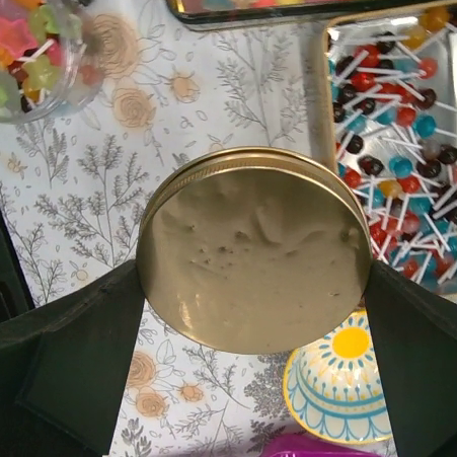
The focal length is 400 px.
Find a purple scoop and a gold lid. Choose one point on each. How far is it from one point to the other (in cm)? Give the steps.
Purple scoop: pixel (285, 442), depth: about 35.4 cm
Gold lid: pixel (253, 258), depth: about 13.3 cm
Difference across the image: about 18.9 cm
Depth difference = 35.4 - 13.3 = 22.1 cm
Total distance = sqrt(difference across the image^2 + depth difference^2) = sqrt(18.9^2 + 22.1^2) = 29.1 cm
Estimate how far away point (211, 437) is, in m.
0.375
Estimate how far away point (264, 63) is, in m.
0.273
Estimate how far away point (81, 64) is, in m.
0.242
